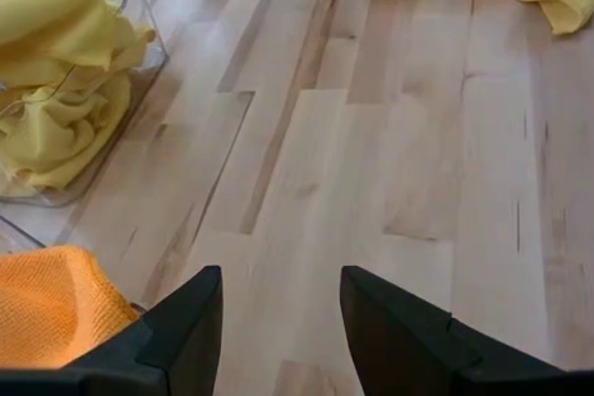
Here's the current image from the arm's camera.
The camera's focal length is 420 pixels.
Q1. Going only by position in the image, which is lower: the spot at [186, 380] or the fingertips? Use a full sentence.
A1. The spot at [186, 380] is lower in the image.

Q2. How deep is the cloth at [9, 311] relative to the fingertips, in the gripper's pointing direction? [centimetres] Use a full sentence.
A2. Moving straight along its axis, the tool tip reaches the level of the cloth at [9, 311] after 6.3 centimetres.

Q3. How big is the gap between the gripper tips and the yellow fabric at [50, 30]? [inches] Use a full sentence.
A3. The gap between the jaw tips and the yellow fabric at [50, 30] is about 13.4 inches.

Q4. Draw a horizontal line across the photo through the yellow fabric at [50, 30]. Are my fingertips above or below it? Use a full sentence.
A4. In the photo, the fingertips are below the yellow fabric at [50, 30].

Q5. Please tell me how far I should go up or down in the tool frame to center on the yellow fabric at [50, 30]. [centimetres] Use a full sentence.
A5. The TCP, moving up or down in the gripper's frame to center on the yellow fabric at [50, 30], needs to go 8.1 centimetres up.

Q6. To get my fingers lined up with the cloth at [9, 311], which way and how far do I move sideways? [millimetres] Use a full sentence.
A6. The lateral move that lines the hand up with the cloth at [9, 311] is 117 millimetres to the left.

